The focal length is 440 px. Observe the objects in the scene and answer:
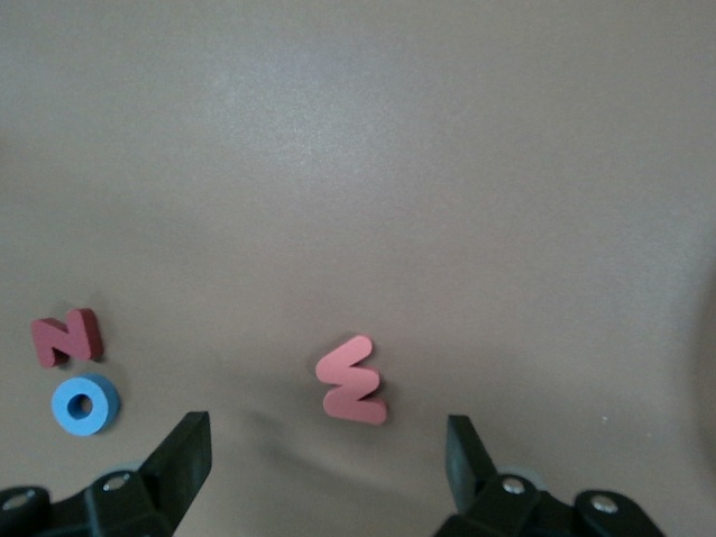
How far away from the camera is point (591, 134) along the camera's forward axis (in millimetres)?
174

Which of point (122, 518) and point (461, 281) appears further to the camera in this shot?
point (461, 281)

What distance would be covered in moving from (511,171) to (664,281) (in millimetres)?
76

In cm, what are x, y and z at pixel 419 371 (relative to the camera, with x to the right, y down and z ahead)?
(2.5, 4.3, 17.9)

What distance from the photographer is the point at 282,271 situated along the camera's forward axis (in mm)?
183

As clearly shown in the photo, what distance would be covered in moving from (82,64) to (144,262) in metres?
0.091

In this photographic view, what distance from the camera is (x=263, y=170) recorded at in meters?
0.183

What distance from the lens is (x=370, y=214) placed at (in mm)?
180

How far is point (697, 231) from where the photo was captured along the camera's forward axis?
0.171 meters

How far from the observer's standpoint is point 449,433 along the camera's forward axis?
141 millimetres

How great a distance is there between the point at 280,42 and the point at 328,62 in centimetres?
2.3

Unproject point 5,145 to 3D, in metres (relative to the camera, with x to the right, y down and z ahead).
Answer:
(-0.156, -0.054, 0.192)

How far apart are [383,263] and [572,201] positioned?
8.1 centimetres

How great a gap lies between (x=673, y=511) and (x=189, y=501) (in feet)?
0.608

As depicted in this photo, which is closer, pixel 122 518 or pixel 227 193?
pixel 122 518

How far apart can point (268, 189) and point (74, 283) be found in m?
0.096

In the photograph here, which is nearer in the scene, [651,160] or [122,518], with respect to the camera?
[122,518]

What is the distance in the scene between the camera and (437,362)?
179mm

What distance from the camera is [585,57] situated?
174 millimetres

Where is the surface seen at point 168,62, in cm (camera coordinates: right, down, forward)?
(-8.1, -8.9, 18.6)

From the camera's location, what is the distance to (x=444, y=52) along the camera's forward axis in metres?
0.178
